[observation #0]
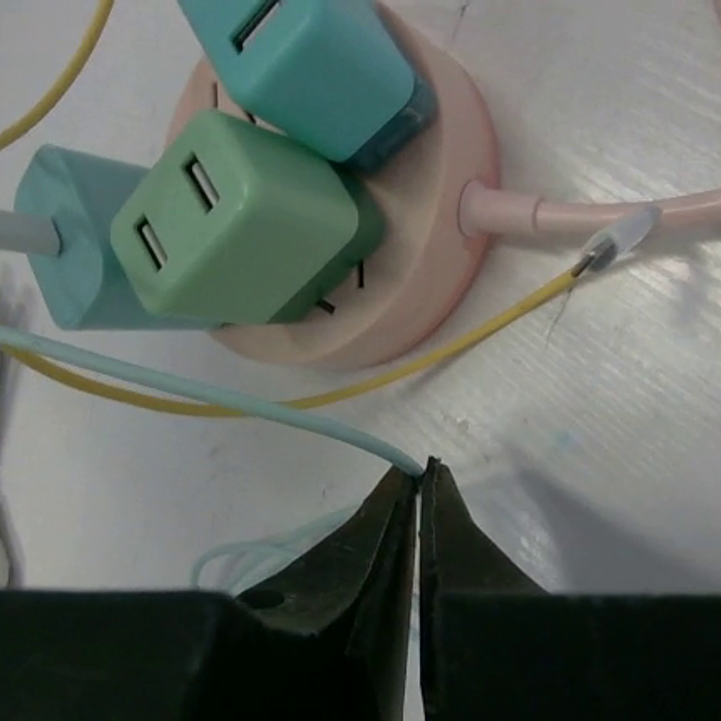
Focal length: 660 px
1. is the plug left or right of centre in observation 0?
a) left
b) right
a)
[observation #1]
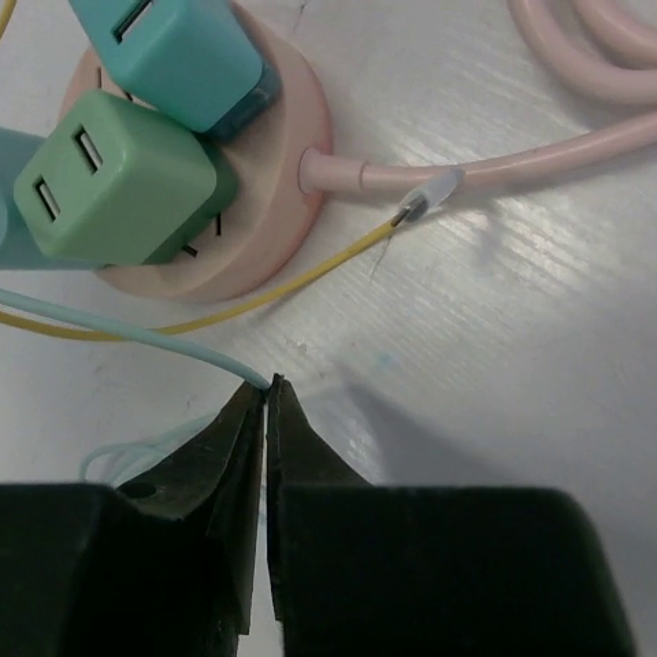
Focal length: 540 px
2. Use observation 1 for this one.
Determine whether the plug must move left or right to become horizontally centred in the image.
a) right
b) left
a)
